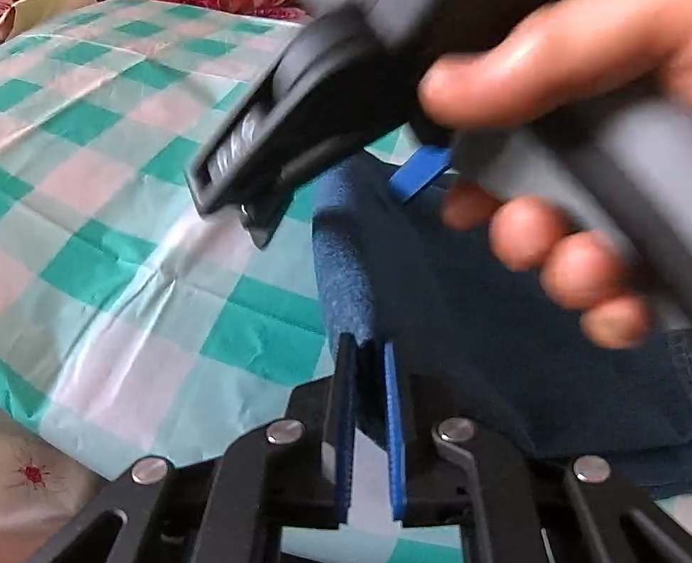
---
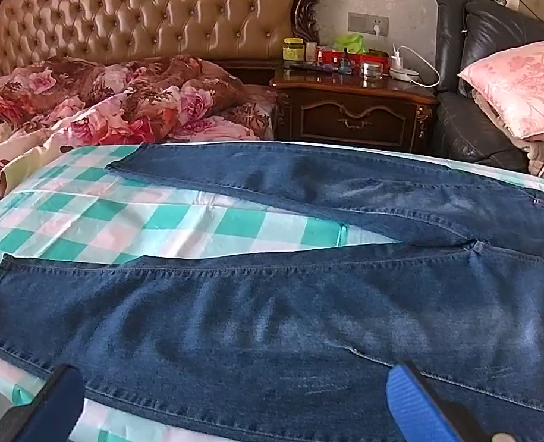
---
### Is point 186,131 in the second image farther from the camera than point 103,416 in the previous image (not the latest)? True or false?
true

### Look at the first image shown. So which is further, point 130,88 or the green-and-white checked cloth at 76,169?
point 130,88

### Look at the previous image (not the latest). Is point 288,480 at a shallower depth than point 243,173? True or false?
true

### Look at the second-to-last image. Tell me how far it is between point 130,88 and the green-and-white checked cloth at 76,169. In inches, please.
5.0

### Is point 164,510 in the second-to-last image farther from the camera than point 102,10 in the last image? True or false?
false

